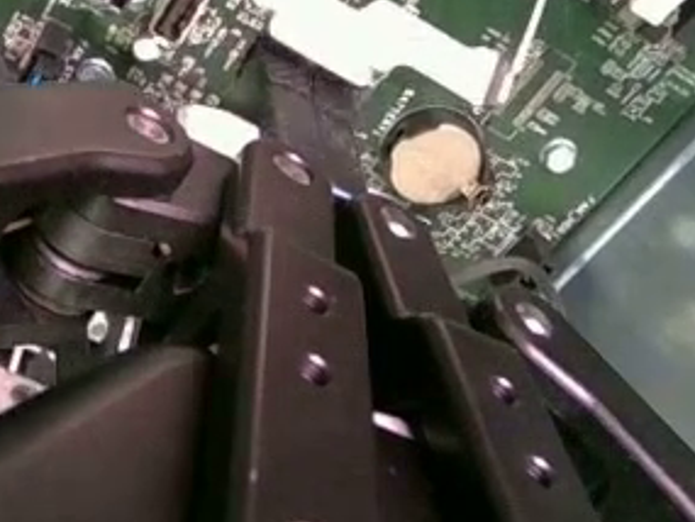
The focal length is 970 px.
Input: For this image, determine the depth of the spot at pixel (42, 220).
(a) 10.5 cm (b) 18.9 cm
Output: a
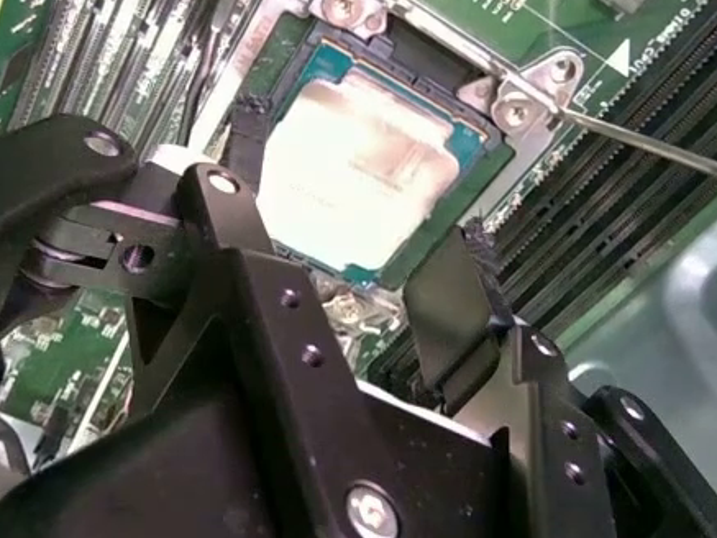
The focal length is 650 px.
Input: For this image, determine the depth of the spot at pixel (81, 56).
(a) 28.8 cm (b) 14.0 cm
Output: b
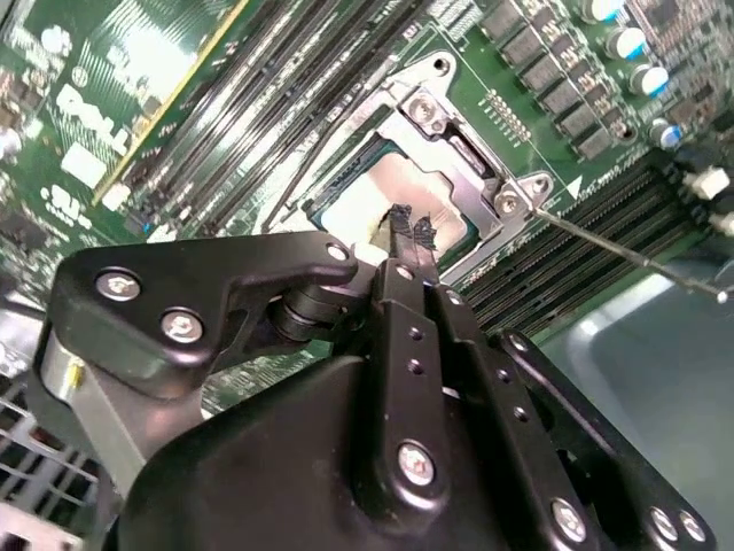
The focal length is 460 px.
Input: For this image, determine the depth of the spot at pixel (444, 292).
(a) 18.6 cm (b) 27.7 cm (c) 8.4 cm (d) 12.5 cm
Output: d
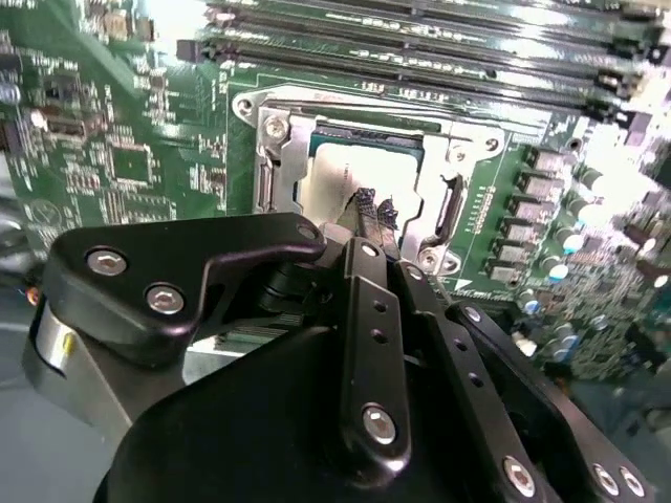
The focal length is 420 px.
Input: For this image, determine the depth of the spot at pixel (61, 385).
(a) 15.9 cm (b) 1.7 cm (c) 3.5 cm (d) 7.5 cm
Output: d
